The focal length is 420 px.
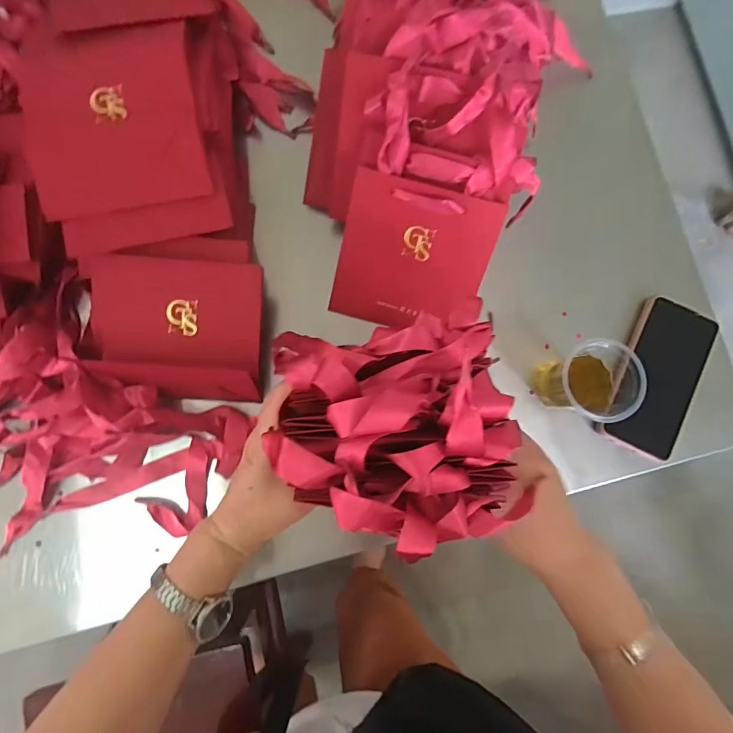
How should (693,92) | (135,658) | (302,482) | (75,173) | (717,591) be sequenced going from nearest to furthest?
(302,482), (135,658), (75,173), (717,591), (693,92)

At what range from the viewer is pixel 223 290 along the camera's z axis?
1.269 feet

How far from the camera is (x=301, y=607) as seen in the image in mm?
1166

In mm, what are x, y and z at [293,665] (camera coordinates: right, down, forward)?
(-164, 669, 940)

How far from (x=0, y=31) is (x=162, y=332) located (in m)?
0.334

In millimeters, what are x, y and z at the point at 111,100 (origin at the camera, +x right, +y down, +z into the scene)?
(-218, -228, 360)

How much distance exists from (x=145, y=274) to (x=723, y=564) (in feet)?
5.574

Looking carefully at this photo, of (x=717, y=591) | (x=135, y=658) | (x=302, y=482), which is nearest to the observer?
(x=302, y=482)

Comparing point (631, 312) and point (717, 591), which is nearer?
point (631, 312)

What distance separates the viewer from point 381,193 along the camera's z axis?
1.252ft

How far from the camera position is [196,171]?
1.192 ft

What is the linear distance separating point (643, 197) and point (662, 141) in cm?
146.9

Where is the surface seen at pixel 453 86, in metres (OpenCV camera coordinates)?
(0.071, -0.230, 0.344)

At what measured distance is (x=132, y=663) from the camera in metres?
0.267

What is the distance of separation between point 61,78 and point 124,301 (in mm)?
193

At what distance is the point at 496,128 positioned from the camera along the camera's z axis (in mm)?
343

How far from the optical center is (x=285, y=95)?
465 mm

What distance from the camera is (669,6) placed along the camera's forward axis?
141.3 cm

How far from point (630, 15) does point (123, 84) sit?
1.875 meters

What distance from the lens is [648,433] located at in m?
0.429

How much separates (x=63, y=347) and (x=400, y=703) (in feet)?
1.471

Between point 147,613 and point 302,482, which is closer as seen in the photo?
point 302,482
